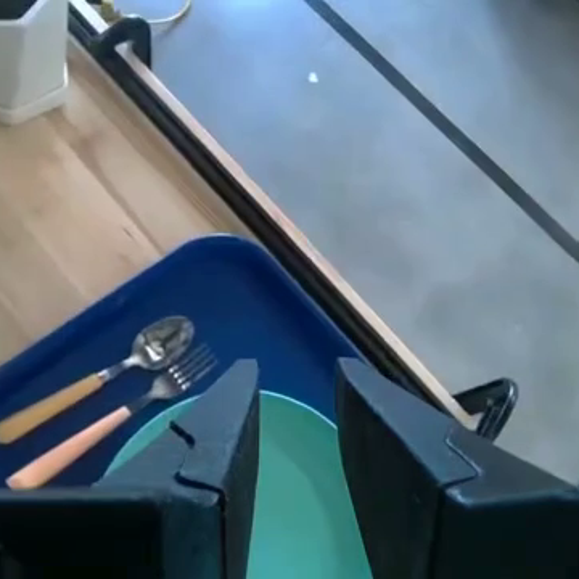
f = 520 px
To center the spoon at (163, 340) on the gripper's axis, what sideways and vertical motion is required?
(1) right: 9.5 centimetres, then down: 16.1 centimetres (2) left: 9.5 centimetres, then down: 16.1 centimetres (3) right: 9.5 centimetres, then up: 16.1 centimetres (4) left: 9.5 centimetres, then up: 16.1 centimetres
2
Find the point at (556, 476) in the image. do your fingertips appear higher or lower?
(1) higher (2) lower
1
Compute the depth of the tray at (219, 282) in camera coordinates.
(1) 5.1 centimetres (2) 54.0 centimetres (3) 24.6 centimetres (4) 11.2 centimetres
2
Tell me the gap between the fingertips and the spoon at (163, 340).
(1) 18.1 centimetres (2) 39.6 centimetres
2
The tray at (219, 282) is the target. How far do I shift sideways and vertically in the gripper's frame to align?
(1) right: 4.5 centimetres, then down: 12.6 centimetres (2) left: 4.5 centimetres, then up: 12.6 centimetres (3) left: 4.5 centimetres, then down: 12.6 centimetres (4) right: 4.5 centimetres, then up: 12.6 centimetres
3
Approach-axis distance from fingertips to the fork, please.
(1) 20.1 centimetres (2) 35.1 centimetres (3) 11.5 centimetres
2
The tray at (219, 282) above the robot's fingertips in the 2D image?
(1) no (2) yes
2
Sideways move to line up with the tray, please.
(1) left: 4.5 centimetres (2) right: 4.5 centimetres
1
